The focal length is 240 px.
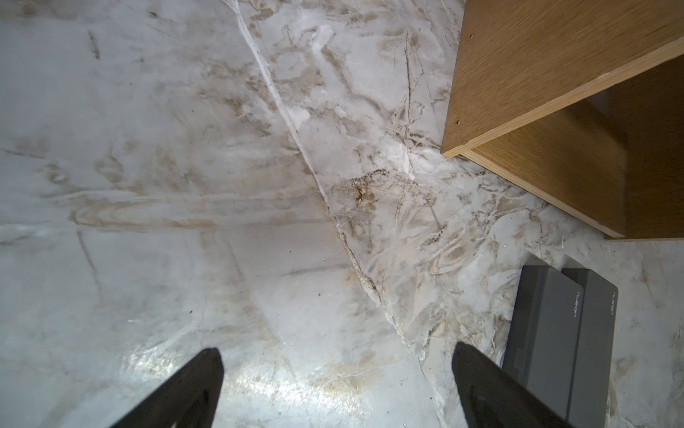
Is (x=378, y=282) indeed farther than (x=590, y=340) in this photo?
No

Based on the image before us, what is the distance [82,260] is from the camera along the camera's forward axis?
14.4 centimetres

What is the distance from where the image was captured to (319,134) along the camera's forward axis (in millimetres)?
203

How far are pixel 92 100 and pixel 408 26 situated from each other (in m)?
0.27

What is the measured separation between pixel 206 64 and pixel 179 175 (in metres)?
0.08

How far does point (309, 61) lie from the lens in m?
0.20

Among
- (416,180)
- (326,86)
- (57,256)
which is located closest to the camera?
(57,256)

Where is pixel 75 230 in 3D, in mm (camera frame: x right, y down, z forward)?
(-157, 4, 144)

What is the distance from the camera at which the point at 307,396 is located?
7.23 inches

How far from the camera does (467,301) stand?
24.7 centimetres

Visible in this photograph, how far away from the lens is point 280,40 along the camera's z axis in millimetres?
197

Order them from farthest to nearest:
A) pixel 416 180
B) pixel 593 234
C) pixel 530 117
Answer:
pixel 593 234 > pixel 416 180 > pixel 530 117

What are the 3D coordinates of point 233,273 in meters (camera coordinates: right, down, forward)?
(-0.074, 0.034, 0.172)

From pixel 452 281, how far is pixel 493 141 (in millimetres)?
141

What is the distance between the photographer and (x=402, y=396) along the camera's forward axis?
0.695 feet

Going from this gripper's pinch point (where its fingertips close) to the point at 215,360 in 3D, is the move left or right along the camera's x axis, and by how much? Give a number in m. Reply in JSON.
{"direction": "left", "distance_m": 0.047}

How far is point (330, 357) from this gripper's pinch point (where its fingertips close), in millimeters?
109

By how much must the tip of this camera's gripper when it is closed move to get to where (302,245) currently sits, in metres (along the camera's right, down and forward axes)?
(-0.028, -0.033, 0.096)

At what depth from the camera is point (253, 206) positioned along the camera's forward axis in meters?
0.18

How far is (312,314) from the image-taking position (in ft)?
0.62

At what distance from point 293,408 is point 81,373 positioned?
13.2 cm

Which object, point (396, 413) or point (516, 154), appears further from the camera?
point (516, 154)

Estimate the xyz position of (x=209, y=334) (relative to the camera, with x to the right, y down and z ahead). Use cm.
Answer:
(-8.8, 7.1, 16.4)

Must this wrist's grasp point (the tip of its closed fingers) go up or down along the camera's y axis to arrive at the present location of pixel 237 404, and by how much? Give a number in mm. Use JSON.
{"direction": "down", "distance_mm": 67}

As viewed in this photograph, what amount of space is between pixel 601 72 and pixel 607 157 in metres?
0.28

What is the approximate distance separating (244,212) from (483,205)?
0.24 m

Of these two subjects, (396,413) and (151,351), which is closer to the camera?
(151,351)
